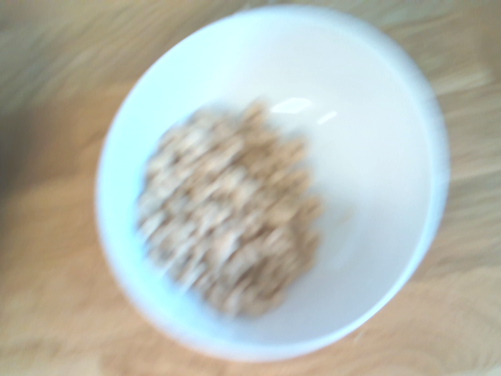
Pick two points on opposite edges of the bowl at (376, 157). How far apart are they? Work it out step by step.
Real size ≈ 21.2 cm
Edge pixels: (124, 291), (420, 73)
Size in pixels = √((420 − 124)² + (291 − 73)²) = 368 px
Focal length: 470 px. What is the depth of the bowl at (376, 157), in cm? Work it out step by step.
Depth = focal length × real size ÷ size in pixels = 470 × 21.2 ÷ 368 = 27.1 cm
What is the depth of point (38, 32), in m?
0.304
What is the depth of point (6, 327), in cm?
26.7
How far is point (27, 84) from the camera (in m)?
0.299
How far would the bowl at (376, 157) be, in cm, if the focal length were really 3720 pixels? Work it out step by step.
Depth = focal length × real size ÷ size in pixels = 3720 × 21.2 ÷ 368 = 214.3 cm
